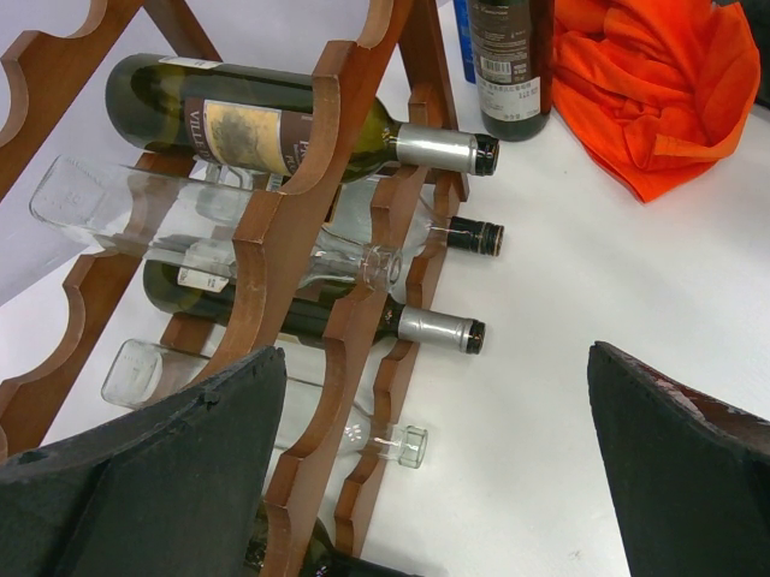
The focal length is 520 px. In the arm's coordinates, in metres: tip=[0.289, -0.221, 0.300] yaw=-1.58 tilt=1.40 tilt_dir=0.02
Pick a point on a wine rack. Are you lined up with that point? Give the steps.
Wine rack: pixel (48, 63)
Where the gripper would land if lowered straight down: (504, 495)
Gap right in the picture ≈ -0.246 m
Gap up in the picture ≈ 0.220 m
Picture right, in the arm's axes = (cos(yaw), sin(yaw)) = (cos(-1.58), sin(-1.58)) = (-0.009, -1.000)
Picture up, in the arm's axes = (-sin(yaw), cos(yaw)) = (1.000, -0.009)
Move = gap right · picture right + gap up · picture up = -0.246 · (-0.009, -1.000) + 0.220 · (1.000, -0.009) = (0.222, 0.244) m
New position = tip + move = (0.289, -0.221) + (0.222, 0.244) = (0.511, 0.023) m
Length of the move = √(0.222² + 0.244²) = 0.330 m
Lined up (within 0.02 m)? 0.330 ≥ 0.02, so no
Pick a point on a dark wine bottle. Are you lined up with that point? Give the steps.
Dark wine bottle: pixel (520, 54)
Where the gripper would land if lowered straight down: (504, 495)
Gap right in the picture ≈ 0.044 m
Gap up in the picture ≈ 0.341 m
Picture right, in the arm's axes = (cos(yaw), sin(yaw)) = (cos(-1.58), sin(-1.58)) = (-0.009, -1.000)
Picture up, in the arm's axes = (-sin(yaw), cos(yaw)) = (1.000, -0.009)
Move = gap right · picture right + gap up · picture up = 0.044 · (-0.009, -1.000) + 0.341 · (1.000, -0.009) = (0.341, -0.047) m
New position = tip + move = (0.289, -0.221) + (0.341, -0.047) = (0.630, -0.268) m
Length of the move = √(0.341² + (-0.047)²) = 0.344 m
Lined up (within 0.02 m)? 0.344 ≥ 0.02, so no
